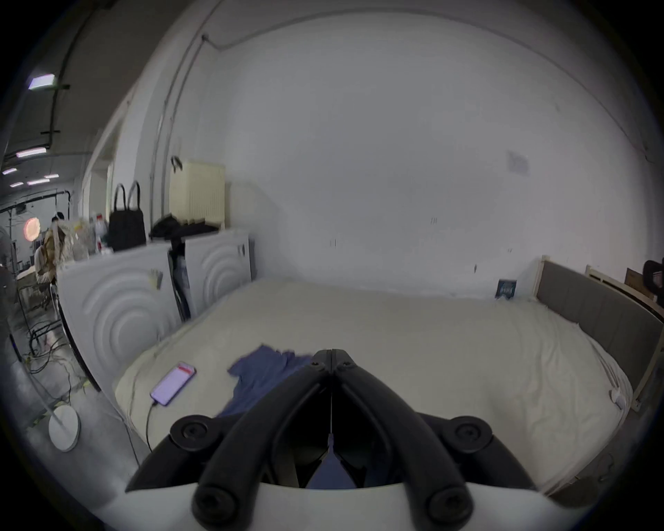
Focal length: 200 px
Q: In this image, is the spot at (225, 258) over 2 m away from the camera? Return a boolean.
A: false
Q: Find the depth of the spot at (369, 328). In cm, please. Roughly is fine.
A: 75
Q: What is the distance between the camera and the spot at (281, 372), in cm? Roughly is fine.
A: 47
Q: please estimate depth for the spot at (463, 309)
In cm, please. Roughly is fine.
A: 89
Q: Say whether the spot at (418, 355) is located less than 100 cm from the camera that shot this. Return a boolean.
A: true
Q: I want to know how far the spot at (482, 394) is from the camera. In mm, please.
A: 365
